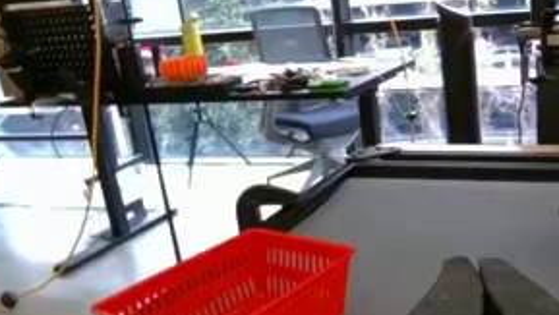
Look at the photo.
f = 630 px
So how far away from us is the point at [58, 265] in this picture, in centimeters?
Estimated at 304.8 centimeters.
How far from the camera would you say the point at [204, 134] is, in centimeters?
The point at [204, 134] sits about 365.9 centimeters away.
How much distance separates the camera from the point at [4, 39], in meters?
It's roughly 2.518 meters from the lens.
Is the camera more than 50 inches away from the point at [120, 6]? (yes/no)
Yes.
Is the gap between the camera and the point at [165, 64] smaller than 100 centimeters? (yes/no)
No.
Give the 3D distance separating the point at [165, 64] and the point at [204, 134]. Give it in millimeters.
Roughly 1254 millimeters in a straight line.
